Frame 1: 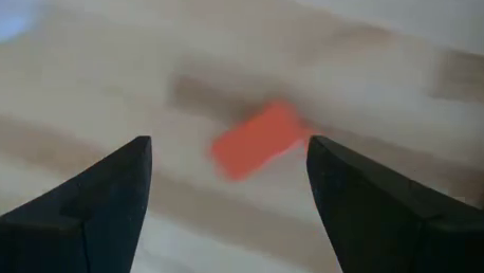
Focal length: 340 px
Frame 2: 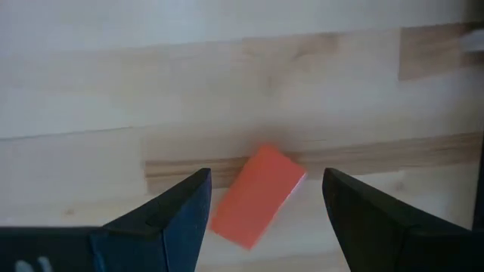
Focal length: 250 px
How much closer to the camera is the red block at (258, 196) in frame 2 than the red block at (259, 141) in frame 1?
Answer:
78 mm
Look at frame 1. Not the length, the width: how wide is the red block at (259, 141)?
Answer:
30 mm
